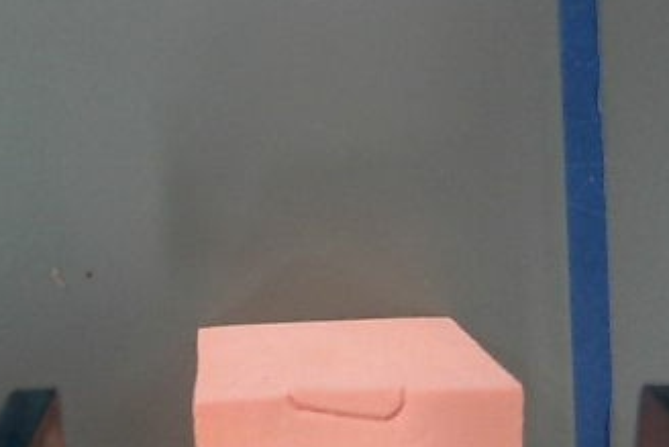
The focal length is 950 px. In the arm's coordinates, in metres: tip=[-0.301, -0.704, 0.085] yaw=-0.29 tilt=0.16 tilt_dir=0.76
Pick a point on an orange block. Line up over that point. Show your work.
Orange block: pixel (364, 441)
Spot straight below the gripper: (341, 402)
Gap right in the picture: about 0.003 m
Gap up in the picture: about -0.007 m
Picture right, in the arm's axes = (cos(yaw), sin(yaw)) = (cos(-0.29), sin(-0.29)) = (0.958, -0.286)
Picture up, in the arm's axes = (-sin(yaw), cos(yaw)) = (0.286, 0.958)
Move = gap right * picture right + gap up * picture up = 0.003 * (0.958, -0.286) + (-0.007) * (0.286, 0.958) = (0.001, -0.008) m
New position = tip + move = (-0.301, -0.704) + (0.001, -0.008) = (-0.300, -0.712) m
Distance to move = sqrt(0.001^2 + (-0.008)^2) = 0.008 m
Lined up already (within 0.02 m)? 0.008 < 0.02, so yes
